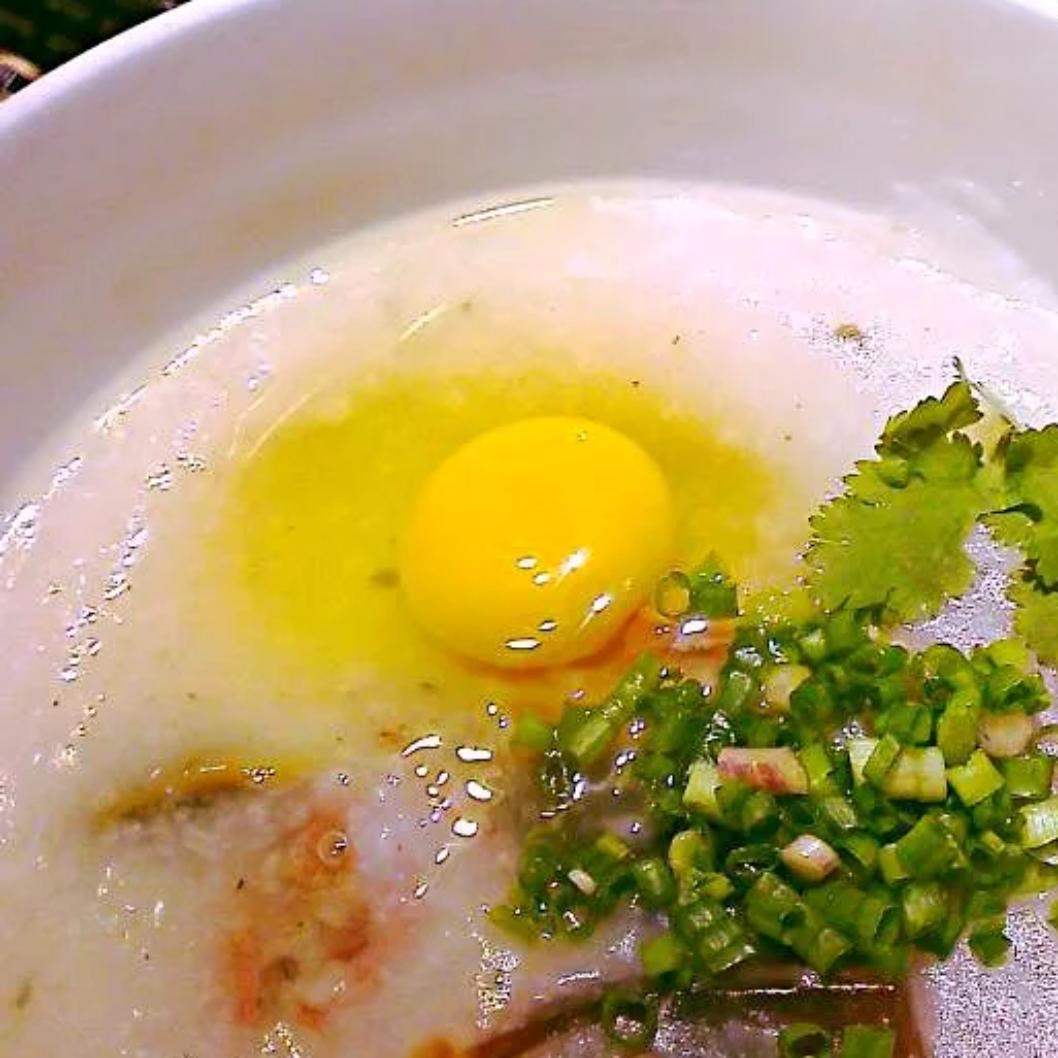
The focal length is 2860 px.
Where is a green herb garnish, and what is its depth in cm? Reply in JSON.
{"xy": [877, 735], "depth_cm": 35.1}
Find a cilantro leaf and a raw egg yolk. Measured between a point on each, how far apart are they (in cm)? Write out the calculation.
Cilantro leaf: at (904, 516), depth: about 37.4 cm
Raw egg yolk: at (537, 543), depth: about 37.6 cm
Gap across the image: about 4.8 cm
Depth gap = 37.6 - 37.4 = 0.2 cm
Total distance = sqrt(gap across the image^2 + depth gap^2) = sqrt(4.8^2 + 0.2^2) = 4.8 cm
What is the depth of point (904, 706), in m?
0.353
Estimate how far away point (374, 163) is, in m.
0.402
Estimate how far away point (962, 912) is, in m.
0.349
